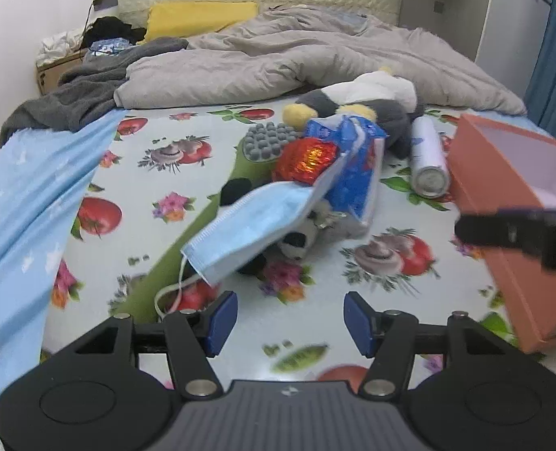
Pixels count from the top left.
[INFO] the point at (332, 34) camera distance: 31.8 inches
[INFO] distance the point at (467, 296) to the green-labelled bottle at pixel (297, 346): No green-labelled bottle in view
